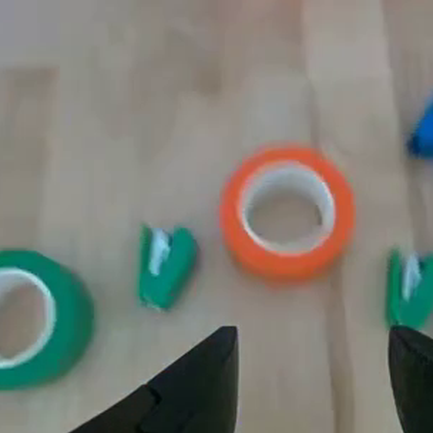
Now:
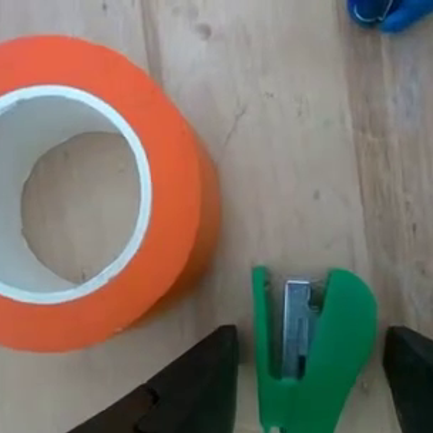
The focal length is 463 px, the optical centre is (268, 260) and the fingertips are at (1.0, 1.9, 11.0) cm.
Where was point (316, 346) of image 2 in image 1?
[418, 289]
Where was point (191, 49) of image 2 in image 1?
[336, 157]
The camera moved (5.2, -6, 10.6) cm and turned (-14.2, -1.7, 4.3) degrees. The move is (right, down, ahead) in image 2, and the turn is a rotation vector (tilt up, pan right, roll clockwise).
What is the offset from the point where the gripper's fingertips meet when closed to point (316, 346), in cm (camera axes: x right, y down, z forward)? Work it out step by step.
In image 1: (418, 289)
Lens distortion: small
Corrected for the turn = (418, 289) rotated by (14.2, 1.7, -4.3) degrees = (434, 161)
Shift in y = 161 - 346 = -185 px
Pixels from centre = 161 - 260 = -99 px
Depth = (focal length * move down - pixels from centre * move ahead) / shift = (463 * (-6) - (-99) * 10.6) / (-185) = (-2778 - (-1049.4)) / (-185) = -1728.6 / (-185) = 9.3 cm
Right of the camera = (x - centre x) * depth / focal length = (316 - 268) * 9.3 / 463 = 1.0 cm
Down from the camera = (y - centre y) * depth / focal length = (346 - 260) * 9.3 / 463 = 1.7 cm
From the fingertips = (right, down, depth) - fingertips = (1.0, 1.7, 9.3) - (1.0, 1.9, 11.0) = (0.0, -0.2, -1.7) cm
Between the fingers? yes
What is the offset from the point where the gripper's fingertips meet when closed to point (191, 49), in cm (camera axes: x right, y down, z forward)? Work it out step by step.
In image 1: (336, 157)
Lens distortion: small
Corrected for the turn = (336, 157) rotated by (14.2, 1.7, -4.3) degrees = (344, 20)
Shift in x = 344 - 191 = 153 px
Pixels from centre = 344 - 268 = 76 px
Depth = (focal length * move right - pixels from centre * move ahead) / shift = (463 * 5.2 - 76 * 10.6) / 153 = (2407.6 - 805.6) / 153 = 1602 / 153 = 10.5 cm
Right of the camera = (x - centre x) * depth / focal length = (191 - 268) * 10.5 / 463 = -1.7 cm
Down from the camera = (y - centre y) * depth / focal length = (49 - 260) * 10.5 / 463 = -4.8 cm
From the fingertips = (right, down, depth) - fingertips = (-1.7, -4.8, 10.5) - (1.0, 1.9, 11.0) = (-2.7, -6.7, -0.5) cm
Between the fingers? no
